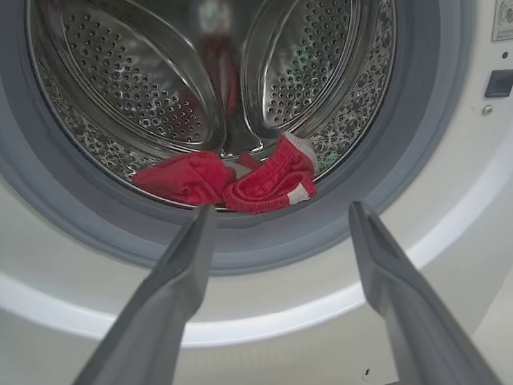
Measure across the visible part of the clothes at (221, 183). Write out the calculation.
Physical size ≈ 14.9 cm
Endpoints: (159, 196), (315, 164)
Size in the image = √((315 - 159)² + (196 - 164)²) = 159 px
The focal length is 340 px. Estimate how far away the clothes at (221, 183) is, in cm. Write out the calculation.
Depth = focal length × physical size / size in the image = 340 × 14.9 / 159 = 31.9 cm
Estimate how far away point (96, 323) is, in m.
0.260
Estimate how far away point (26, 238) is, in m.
0.211
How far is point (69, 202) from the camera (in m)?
0.214
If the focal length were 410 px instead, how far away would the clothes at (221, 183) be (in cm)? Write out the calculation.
Depth = focal length × physical size / size in the image = 410 × 14.9 / 159 = 38.4 cm
